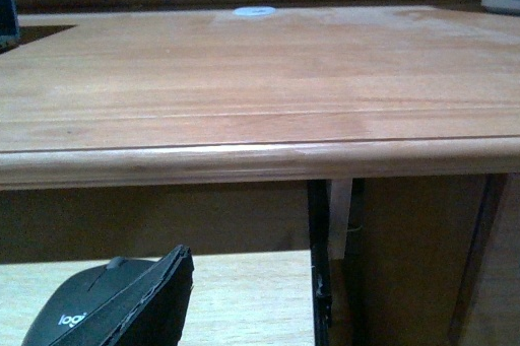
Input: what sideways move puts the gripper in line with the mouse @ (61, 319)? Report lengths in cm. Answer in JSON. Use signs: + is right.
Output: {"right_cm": -13.2}
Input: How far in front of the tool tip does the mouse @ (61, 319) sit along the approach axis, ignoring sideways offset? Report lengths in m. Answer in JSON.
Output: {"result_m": 0.054}
